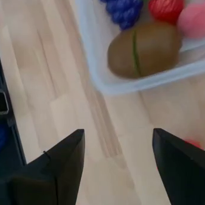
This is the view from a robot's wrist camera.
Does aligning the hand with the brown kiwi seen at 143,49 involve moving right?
yes
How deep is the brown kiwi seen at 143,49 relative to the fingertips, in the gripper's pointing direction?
The fingertips would draw level with the brown kiwi seen at 143,49 after a forward move of 7.1 centimetres.
